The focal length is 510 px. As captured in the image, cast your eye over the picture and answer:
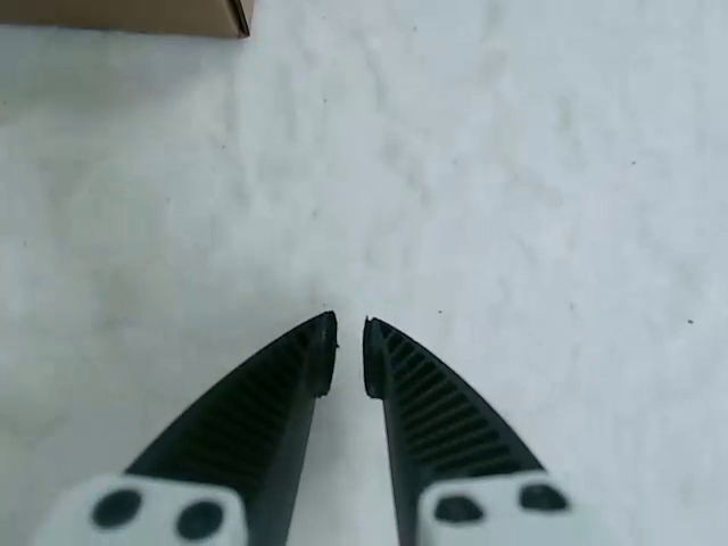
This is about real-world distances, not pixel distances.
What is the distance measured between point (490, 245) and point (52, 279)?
5.22 inches

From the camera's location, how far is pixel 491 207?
160mm

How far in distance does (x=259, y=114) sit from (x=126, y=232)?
0.182 feet

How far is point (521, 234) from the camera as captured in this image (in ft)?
0.519

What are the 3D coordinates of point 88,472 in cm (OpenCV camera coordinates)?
(-8.0, 5.6, 14.4)

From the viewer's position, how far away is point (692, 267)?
0.157m

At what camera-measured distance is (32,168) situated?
6.34 inches

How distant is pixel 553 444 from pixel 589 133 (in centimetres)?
9.7

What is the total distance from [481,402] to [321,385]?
39mm

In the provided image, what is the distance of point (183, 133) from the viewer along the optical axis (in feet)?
0.538

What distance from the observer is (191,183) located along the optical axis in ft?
0.528

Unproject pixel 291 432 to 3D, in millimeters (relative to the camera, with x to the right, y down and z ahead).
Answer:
(-16, 31, 101)

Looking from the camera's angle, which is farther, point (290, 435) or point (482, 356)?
point (482, 356)

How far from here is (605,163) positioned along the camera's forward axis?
16.3cm

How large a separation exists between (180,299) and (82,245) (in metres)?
0.035

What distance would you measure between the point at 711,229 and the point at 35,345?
0.207m

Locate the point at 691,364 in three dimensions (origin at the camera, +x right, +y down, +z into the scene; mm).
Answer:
(93, 27, 151)

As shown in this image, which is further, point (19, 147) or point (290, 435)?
point (19, 147)

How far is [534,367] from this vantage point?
151 mm

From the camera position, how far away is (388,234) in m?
0.158
